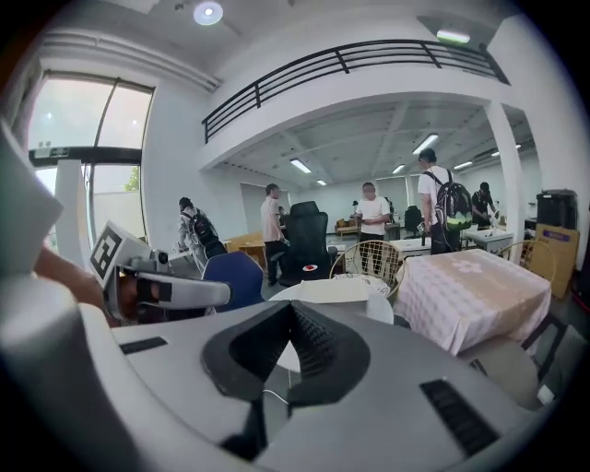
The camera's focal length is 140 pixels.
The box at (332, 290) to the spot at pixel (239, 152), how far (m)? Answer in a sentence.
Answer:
The spot at pixel (239, 152) lies at a distance from the box at (332, 290) of about 3.42 m.
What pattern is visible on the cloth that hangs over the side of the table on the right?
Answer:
A checked pattern
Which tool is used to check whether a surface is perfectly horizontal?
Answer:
A spirit level
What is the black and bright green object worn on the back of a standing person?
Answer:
A backpack
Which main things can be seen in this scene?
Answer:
The scene shows several people, chairs, tables, a large window, a balcony railing, ceiling lights and a gripper in the foreground.
